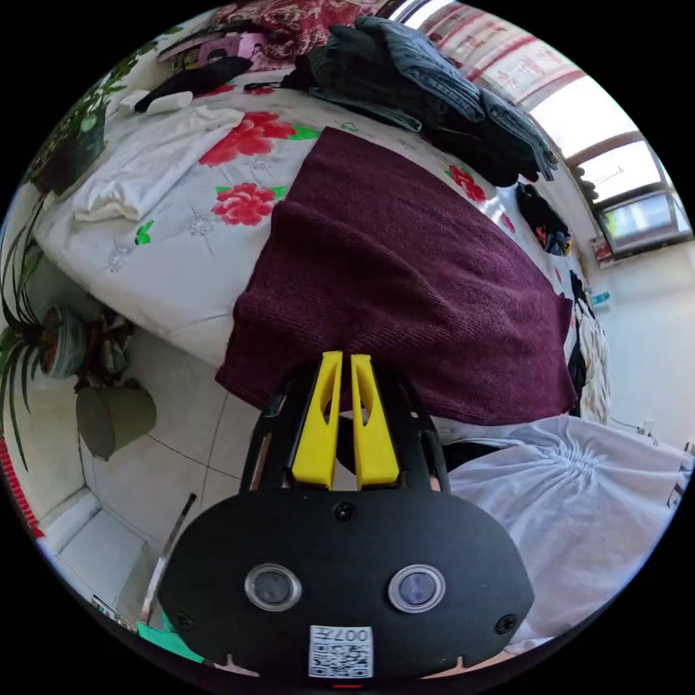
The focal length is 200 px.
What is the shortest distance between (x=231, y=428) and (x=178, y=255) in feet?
3.476

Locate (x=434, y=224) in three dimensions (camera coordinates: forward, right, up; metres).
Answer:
(0.303, 0.146, 0.230)

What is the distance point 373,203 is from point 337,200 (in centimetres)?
6.0

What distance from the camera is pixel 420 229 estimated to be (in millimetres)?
287

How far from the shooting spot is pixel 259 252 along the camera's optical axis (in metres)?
0.211

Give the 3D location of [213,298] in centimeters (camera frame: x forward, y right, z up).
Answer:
(19.3, -15.3, 6.1)

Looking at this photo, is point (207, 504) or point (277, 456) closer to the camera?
point (277, 456)

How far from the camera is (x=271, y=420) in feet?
0.253

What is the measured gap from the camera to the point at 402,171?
29.6cm

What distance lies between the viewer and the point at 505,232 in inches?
16.88

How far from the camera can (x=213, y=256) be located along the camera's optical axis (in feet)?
0.633

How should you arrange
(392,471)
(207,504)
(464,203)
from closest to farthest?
1. (392,471)
2. (464,203)
3. (207,504)

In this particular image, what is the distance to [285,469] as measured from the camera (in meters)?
0.062

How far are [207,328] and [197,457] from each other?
1.177 meters

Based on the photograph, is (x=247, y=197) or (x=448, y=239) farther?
(x=448, y=239)

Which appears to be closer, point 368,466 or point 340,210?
point 368,466

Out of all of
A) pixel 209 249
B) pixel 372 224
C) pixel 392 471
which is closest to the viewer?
pixel 392 471

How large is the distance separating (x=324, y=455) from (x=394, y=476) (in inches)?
1.01

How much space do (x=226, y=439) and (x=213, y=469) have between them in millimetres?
215

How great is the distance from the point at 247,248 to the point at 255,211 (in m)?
0.064

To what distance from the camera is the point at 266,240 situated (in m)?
0.214

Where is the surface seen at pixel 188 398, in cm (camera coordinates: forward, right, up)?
(91.7, -91.4, -25.1)

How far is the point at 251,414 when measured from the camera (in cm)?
101.6
